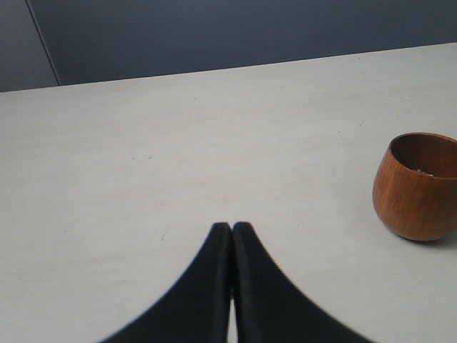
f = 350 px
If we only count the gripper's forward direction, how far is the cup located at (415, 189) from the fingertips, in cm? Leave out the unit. 14.7
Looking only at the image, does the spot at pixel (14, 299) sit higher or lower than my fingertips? lower
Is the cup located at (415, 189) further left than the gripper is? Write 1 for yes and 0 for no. 0
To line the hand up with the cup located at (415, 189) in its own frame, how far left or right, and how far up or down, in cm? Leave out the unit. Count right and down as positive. (14.4, 4.9)
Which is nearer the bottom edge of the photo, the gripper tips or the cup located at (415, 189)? the gripper tips
